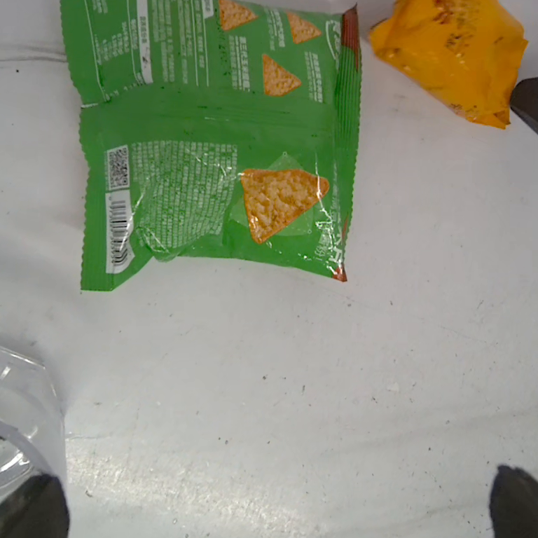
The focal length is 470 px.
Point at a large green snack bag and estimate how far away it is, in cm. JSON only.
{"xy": [220, 159], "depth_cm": 19.5}
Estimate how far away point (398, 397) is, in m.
0.285
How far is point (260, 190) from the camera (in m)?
0.208
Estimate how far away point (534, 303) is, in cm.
31.9
